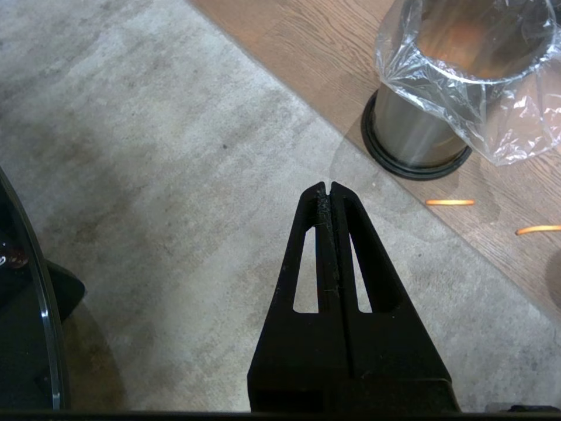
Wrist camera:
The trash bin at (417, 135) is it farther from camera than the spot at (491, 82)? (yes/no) yes
